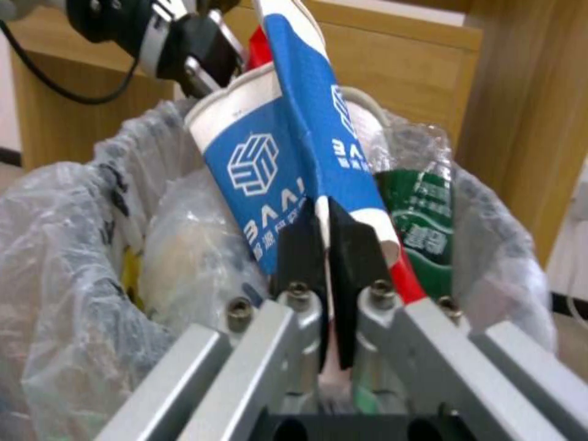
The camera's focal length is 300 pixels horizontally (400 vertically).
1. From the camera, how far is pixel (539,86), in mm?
336 mm
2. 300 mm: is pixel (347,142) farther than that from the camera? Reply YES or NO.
NO
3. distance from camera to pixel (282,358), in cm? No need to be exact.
7 cm
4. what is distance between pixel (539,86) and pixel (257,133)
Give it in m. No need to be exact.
0.36 m
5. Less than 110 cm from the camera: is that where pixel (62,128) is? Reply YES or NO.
YES
